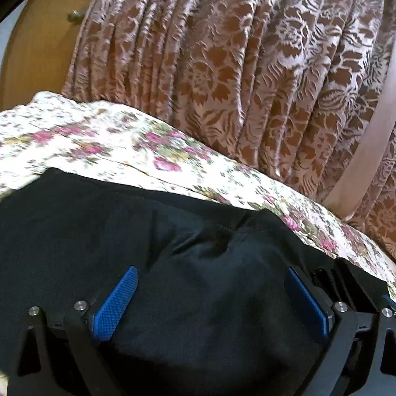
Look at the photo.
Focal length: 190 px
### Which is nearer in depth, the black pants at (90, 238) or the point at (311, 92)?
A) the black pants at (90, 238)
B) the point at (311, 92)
A)

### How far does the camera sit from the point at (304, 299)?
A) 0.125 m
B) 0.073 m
B)

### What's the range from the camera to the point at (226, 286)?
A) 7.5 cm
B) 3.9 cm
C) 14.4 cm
C)

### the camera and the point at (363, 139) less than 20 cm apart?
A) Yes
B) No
B)

